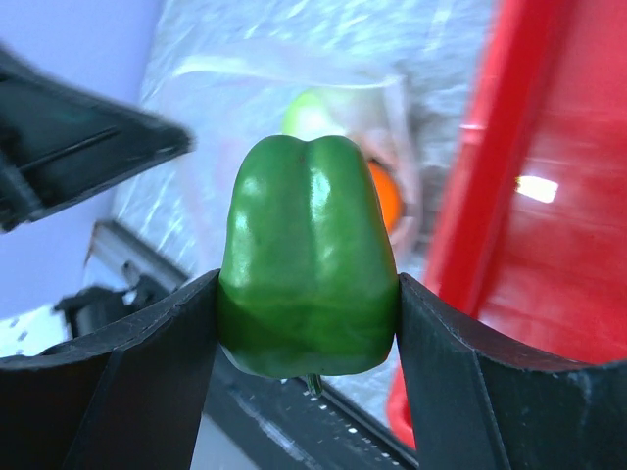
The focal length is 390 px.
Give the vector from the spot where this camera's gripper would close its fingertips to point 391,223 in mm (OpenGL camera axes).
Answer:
(62, 26, -165)

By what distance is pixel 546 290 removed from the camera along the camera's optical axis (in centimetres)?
28.4

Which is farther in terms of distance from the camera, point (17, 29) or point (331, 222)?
point (17, 29)

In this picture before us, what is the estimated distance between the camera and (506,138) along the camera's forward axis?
0.279 m

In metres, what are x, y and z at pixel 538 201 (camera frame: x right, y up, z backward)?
(0.165, 0.024, -0.291)

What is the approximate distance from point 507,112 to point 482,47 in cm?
9.3

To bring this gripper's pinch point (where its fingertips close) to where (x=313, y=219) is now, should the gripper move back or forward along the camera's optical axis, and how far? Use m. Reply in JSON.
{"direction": "back", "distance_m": 0.023}

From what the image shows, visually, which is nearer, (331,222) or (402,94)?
(331,222)

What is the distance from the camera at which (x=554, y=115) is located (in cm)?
28.8

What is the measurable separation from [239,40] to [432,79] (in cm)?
29.2

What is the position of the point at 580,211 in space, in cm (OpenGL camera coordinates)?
(18.7, 1.6, -27.5)

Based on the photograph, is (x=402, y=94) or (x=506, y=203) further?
(x=402, y=94)

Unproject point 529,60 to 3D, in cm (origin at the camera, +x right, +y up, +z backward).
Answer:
(14.9, 12.4, -27.3)

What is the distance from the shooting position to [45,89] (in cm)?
17.7

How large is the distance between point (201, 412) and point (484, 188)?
0.245 metres

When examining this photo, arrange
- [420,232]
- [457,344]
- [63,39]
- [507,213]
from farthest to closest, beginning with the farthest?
[63,39], [420,232], [507,213], [457,344]

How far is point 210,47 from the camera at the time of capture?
55.3cm

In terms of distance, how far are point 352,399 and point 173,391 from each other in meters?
0.343

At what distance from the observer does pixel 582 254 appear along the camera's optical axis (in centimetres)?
27.3

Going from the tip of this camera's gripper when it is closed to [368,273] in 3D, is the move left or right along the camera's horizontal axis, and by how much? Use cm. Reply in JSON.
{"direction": "right", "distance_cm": 2.0}

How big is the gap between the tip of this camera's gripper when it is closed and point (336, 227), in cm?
3.4

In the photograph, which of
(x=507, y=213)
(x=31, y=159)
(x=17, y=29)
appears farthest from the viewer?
(x=17, y=29)

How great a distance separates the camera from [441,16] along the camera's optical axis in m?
0.350

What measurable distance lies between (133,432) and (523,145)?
1.044 feet

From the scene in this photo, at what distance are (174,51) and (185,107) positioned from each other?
10.5 centimetres

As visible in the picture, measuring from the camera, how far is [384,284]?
0.403 feet

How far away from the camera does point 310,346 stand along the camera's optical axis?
0.396 feet
